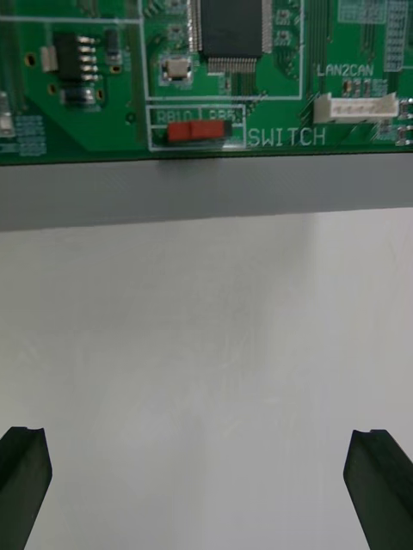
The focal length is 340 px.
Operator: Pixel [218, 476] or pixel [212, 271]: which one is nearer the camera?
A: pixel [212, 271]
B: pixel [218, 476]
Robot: A
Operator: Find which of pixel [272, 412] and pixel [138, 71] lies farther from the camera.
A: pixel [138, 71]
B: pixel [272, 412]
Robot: B
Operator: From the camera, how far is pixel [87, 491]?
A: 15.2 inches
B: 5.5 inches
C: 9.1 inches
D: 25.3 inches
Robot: C
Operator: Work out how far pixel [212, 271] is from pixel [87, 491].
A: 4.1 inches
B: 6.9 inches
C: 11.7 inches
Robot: B
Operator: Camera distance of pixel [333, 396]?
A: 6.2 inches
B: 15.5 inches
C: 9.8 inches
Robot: C
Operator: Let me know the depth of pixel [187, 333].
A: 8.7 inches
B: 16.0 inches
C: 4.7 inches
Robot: A
